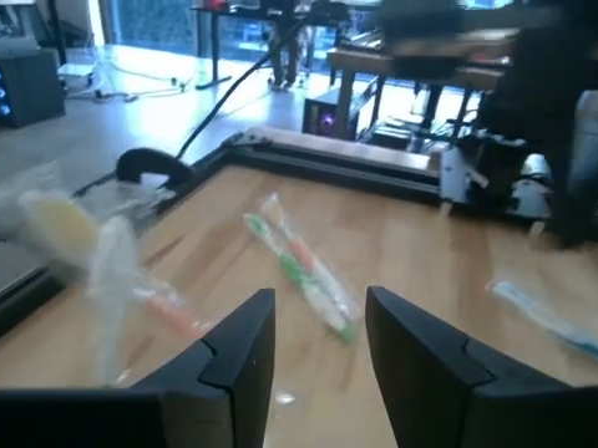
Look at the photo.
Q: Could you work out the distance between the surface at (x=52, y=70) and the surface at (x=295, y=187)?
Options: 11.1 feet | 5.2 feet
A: 11.1 feet
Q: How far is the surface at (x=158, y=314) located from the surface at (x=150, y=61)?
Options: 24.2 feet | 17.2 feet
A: 17.2 feet
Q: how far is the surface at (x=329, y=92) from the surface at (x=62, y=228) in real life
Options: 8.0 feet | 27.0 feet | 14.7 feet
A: 8.0 feet
